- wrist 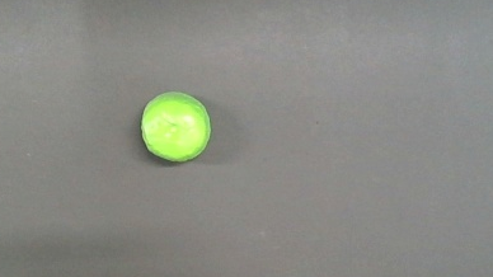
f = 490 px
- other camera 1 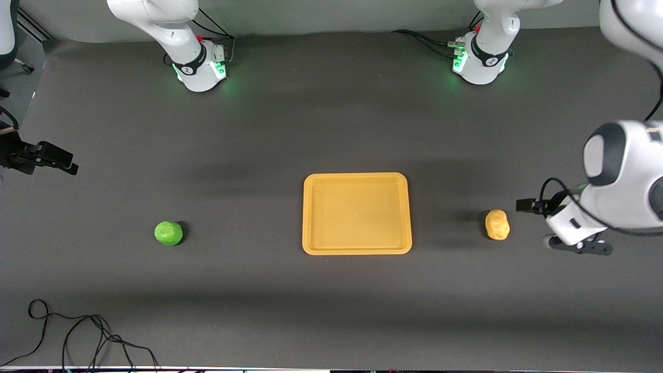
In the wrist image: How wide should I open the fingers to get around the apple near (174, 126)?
0.07 m
